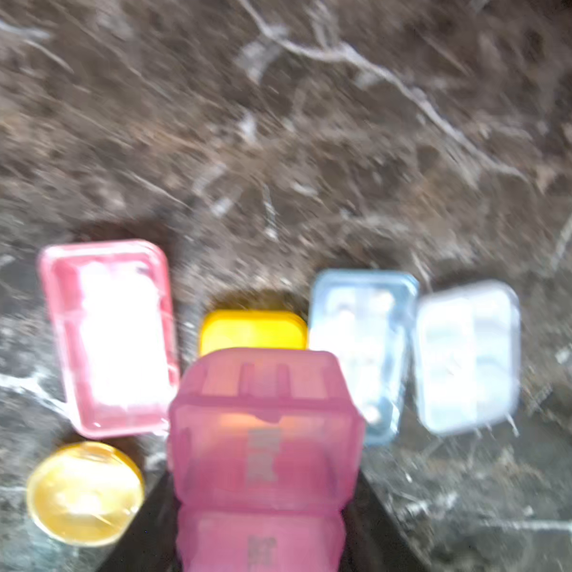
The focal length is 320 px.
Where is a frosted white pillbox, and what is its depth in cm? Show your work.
Location: (468, 318)
Edge pixels: (464, 286), (472, 429)
Size in pixels = √((472 - 464)² + (429 - 286)²) = 143 px
Actual size ≈ 10.0 cm
Depth = focal length · actual size / size in pixels = 320 · 10.0 / 143 = 22.4 cm
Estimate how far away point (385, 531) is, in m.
0.06
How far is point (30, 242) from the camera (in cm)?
19.2
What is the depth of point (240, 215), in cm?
20.0
